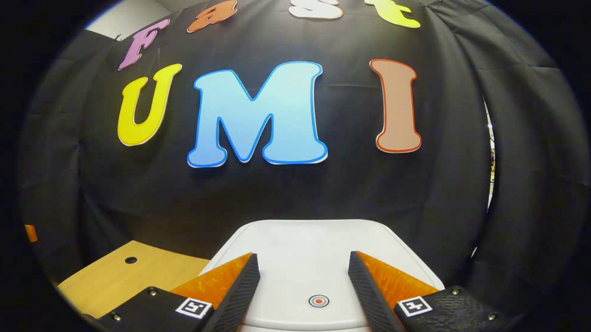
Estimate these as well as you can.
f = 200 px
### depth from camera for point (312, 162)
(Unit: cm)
43.9 cm

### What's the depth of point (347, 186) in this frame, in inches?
18.6 in

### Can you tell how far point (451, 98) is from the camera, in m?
0.434 m

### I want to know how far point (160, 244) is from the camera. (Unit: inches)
21.2 in

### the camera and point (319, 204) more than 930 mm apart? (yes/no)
no

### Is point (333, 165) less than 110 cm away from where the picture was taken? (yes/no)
yes

